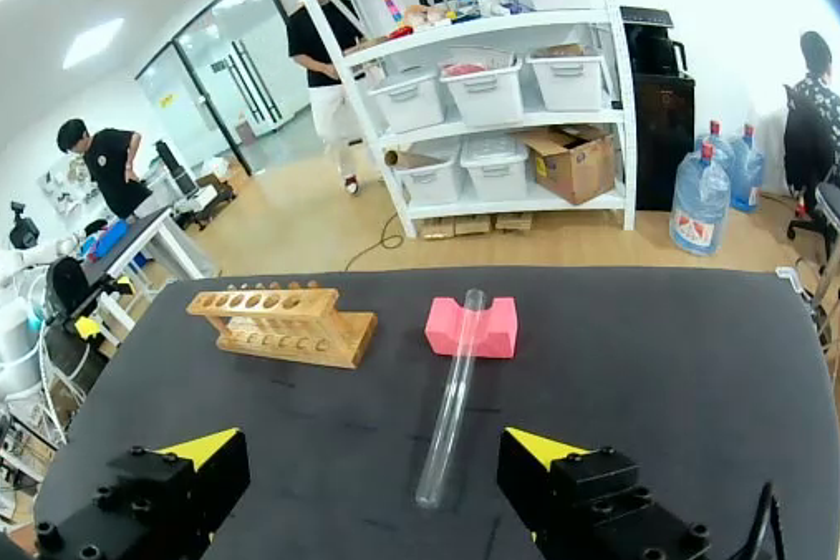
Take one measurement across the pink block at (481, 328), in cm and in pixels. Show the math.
Actual span ≈ 8.4 cm
Edges: (426, 328), (517, 328)
Span in the image = 517 - 426 = 91 px
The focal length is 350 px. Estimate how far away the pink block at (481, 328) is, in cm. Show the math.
Depth = focal length * actual span / span in the image = 350 * 8.4 / 91 = 32.3 cm
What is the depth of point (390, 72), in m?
1.559
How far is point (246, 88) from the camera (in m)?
3.591
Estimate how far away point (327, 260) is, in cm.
200.9
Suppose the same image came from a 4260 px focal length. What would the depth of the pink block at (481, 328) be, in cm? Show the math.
Depth = focal length * actual span / span in the image = 4260 * 8.4 / 91 = 393.2 cm
